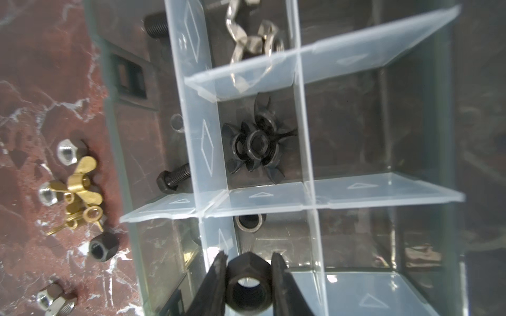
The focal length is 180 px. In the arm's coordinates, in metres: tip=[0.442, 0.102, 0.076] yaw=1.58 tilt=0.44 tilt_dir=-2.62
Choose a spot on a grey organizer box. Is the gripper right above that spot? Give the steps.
Grey organizer box: at (364, 293)
Spot straight below the gripper: (244, 261)
Gap right in the picture ≈ 0.075 m
Gap up in the picture ≈ -0.040 m
Picture right, in the arm's axes = (cos(yaw), sin(yaw)) = (cos(1.58), sin(1.58)) = (-0.009, 1.000)
Picture up, in the arm's axes = (-sin(yaw), cos(yaw)) = (-1.000, -0.009)
Move = gap right · picture right + gap up · picture up = 0.075 · (-0.009, 1.000) + (-0.040) · (-1.000, -0.009) = (0.039, 0.075) m
New position = tip + move = (0.442, 0.102) + (0.039, 0.075) = (0.481, 0.177) m
Length of the move = √(0.039² + 0.075²) = 0.085 m
Lined up (within 0.02 m)? 0.085 ≥ 0.02, so no
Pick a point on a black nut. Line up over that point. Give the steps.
Black nut: at (104, 245)
Spot straight below the gripper: (244, 261)
Gap right in the picture ≈ -0.160 m
Gap up in the picture ≈ -0.039 m (measured parallel to the ground, though from here the point appears above the landing spot)
Picture right, in the arm's axes = (cos(yaw), sin(yaw)) = (cos(1.58), sin(1.58)) = (-0.009, 1.000)
Picture up, in the arm's axes = (-sin(yaw), cos(yaw)) = (-1.000, -0.009)
Move = gap right · picture right + gap up · picture up = -0.160 · (-0.009, 1.000) + (-0.039) · (-1.000, -0.009) = (0.040, -0.160) m
New position = tip + move = (0.442, 0.102) + (0.040, -0.160) = (0.482, -0.058) m
Length of the move = √(0.040² + (-0.160)²) = 0.165 m
Lined up before moving (within 0.02 m)? 0.165 ≥ 0.02, so no
